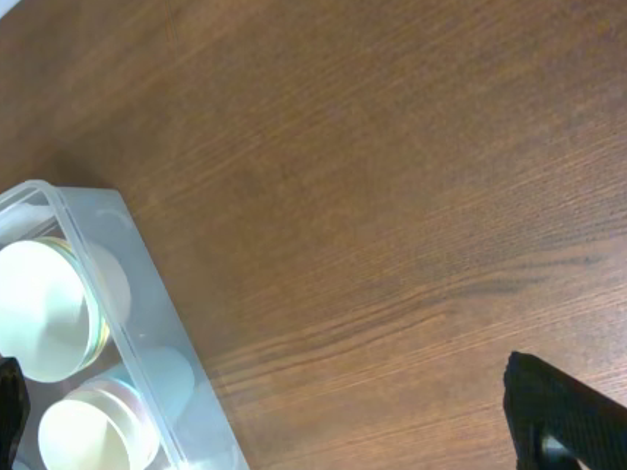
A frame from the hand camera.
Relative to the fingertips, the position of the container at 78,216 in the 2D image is higher.
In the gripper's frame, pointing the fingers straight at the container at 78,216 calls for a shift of 5 inches left and 3 inches down.
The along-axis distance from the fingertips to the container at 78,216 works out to 10 inches.
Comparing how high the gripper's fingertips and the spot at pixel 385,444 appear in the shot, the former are higher.
